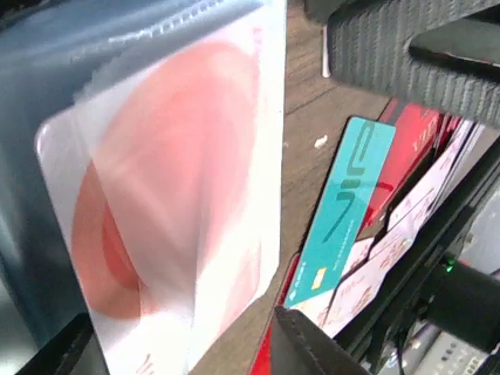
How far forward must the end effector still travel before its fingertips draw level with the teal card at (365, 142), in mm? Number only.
112

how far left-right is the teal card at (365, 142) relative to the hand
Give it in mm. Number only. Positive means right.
76

